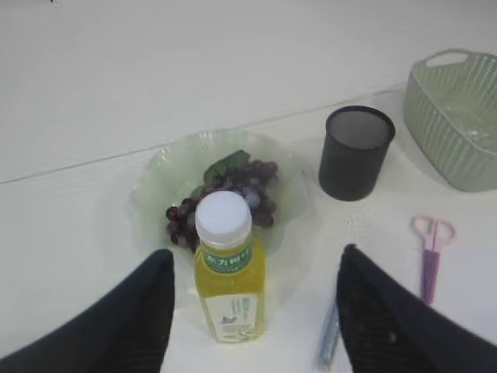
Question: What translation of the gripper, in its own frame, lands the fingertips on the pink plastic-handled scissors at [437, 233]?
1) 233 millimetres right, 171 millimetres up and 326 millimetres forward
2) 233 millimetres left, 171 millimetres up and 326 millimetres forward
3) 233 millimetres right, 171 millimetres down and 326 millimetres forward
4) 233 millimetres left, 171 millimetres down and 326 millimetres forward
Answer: 3) 233 millimetres right, 171 millimetres down and 326 millimetres forward

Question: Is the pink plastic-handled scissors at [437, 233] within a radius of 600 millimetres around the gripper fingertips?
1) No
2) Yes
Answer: 2) Yes

